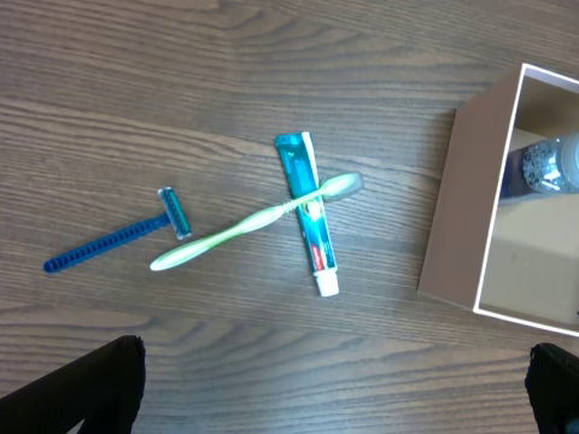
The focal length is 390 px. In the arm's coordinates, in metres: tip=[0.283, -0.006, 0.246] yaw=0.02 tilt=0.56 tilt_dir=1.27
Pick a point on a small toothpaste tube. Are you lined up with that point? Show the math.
Small toothpaste tube: at (293, 144)
Going straight down, the gripper lands at: (281, 276)
Error right in the image ≈ 0.008 m
Error up in the image ≈ 0.116 m
Image right, in the arm's axes = (cos(yaw), sin(yaw)) = (cos(0.02), sin(0.02)) = (1.000, 0.020)
Image up, in the arm's axes = (-sin(yaw), cos(yaw)) = (-0.020, 1.000)
Move = error right · image right + error up · image up = 0.008 · (1.000, 0.020) + 0.116 · (-0.020, 1.000) = (0.006, 0.116) m
New position = tip + move = (0.283, -0.006) + (0.006, 0.116) = (0.289, 0.110) m
Distance to move = √(0.006² + 0.116²) = 0.116 m
Lined up (within 0.02 m)? 0.116 ≥ 0.02, so no
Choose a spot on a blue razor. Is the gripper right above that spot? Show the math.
Blue razor: at (113, 240)
Going straight down, the gripper lands at: (281, 276)
Error right in the image ≈ -0.136 m
Error up in the image ≈ 0.030 m
Image right, in the arm's axes = (cos(yaw), sin(yaw)) = (cos(0.02), sin(0.02)) = (1.000, 0.020)
Image up, in the arm's axes = (-sin(yaw), cos(yaw)) = (-0.020, 1.000)
Move = error right · image right + error up · image up = -0.136 · (1.000, 0.020) + 0.030 · (-0.020, 1.000) = (-0.137, 0.027) m
New position = tip + move = (0.283, -0.006) + (-0.137, 0.027) = (0.146, 0.021) m
Distance to move = √((-0.137)² + 0.027²) = 0.140 m
Lined up (within 0.02 m)? 0.140 ≥ 0.02, so no
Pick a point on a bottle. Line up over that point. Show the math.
Bottle: at (577, 163)
Going straight down, the gripper lands at: (281, 276)
Error right in the image ≈ 0.187 m
Error up in the image ≈ 0.082 m
Image right, in the arm's axes = (cos(yaw), sin(yaw)) = (cos(0.02), sin(0.02)) = (1.000, 0.020)
Image up, in the arm's axes = (-sin(yaw), cos(yaw)) = (-0.020, 1.000)
Move = error right · image right + error up · image up = 0.187 · (1.000, 0.020) + 0.082 · (-0.020, 1.000) = (0.185, 0.086) m
New position = tip + move = (0.283, -0.006) + (0.185, 0.086) = (0.468, 0.080) m
Distance to move = √(0.185² + 0.086²) = 0.204 m
Already lined up (within 0.02 m)? 0.204 ≥ 0.02, so no
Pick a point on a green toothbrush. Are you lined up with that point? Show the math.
Green toothbrush: at (341, 186)
Going straight down, the gripper lands at: (281, 276)
Error right in the image ≈ 0.049 m
Error up in the image ≈ 0.078 m
Image right, in the arm's axes = (cos(yaw), sin(yaw)) = (cos(0.02), sin(0.02)) = (1.000, 0.020)
Image up, in the arm's axes = (-sin(yaw), cos(yaw)) = (-0.020, 1.000)
Move = error right · image right + error up · image up = 0.049 · (1.000, 0.020) + 0.078 · (-0.020, 1.000) = (0.047, 0.079) m
New position = tip + move = (0.283, -0.006) + (0.047, 0.079) = (0.330, 0.073) m
Distance to move = √(0.047² + 0.079²) = 0.092 m
Lined up (within 0.02 m)? 0.092 ≥ 0.02, so no
